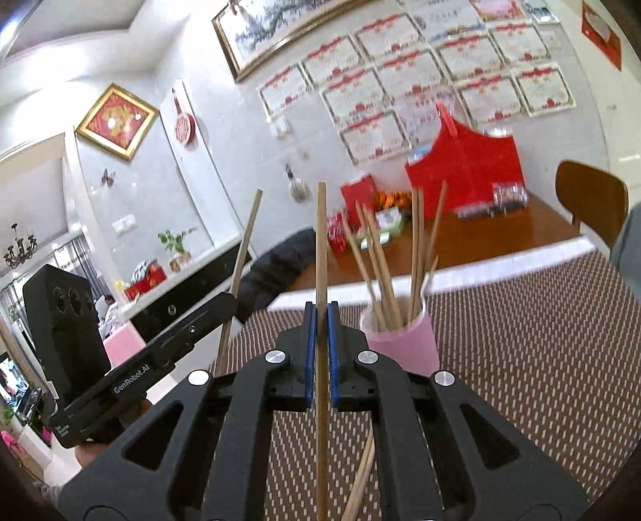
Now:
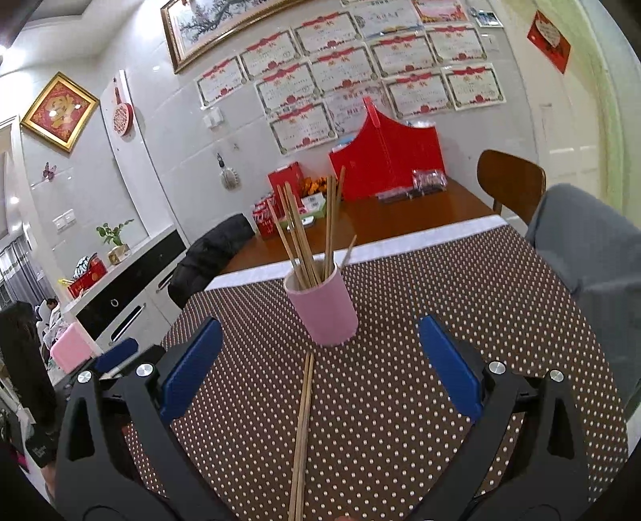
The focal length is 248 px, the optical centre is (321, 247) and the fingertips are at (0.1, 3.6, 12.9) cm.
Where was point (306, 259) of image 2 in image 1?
[387, 292]
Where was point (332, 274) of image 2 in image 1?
[418, 318]
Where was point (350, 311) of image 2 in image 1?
[434, 357]
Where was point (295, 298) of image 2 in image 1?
[372, 344]
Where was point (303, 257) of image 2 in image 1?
[384, 289]
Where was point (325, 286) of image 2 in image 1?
[410, 333]
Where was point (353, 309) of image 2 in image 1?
[436, 352]
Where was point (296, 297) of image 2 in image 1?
[375, 341]
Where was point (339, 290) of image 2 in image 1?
[426, 338]
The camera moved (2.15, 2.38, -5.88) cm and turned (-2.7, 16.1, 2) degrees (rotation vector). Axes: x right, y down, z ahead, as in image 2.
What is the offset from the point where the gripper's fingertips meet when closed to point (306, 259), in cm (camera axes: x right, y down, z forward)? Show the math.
Match in image 1: (387, 292)
Lens distortion: too large to triangulate
Depth ≈ 36.8 cm
Right of the camera = (x − centre x) × depth ÷ focal length = (306 − 321) × 36.8 ÷ 248 = -2.2 cm
Down from the camera = (y − centre y) × depth ÷ focal length = (259 − 247) × 36.8 ÷ 248 = 1.8 cm
From the fingertips = (right, down, depth) − fingertips = (-2.2, 1.8, 36.8) − (0.1, 3.6, 12.9) = (-2.3, -1.8, 23.9) cm
If I closed now, would that point be between the fingertips? no
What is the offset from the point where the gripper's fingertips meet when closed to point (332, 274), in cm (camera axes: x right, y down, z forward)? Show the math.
Match in image 1: (418, 318)
Lens distortion: too large to triangulate
Depth ≈ 32.4 cm
Right of the camera = (x − centre x) × depth ÷ focal length = (332 − 321) × 32.4 ÷ 248 = 1.4 cm
Down from the camera = (y − centre y) × depth ÷ focal length = (274 − 247) × 32.4 ÷ 248 = 3.5 cm
From the fingertips = (right, down, depth) − fingertips = (1.4, 3.5, 32.4) − (0.1, 3.6, 12.9) = (1.3, -0.1, 19.5) cm
If I closed now, would that point be between the fingertips? no
